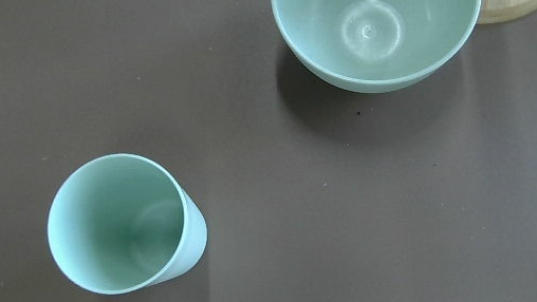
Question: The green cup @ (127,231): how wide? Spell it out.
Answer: eight centimetres

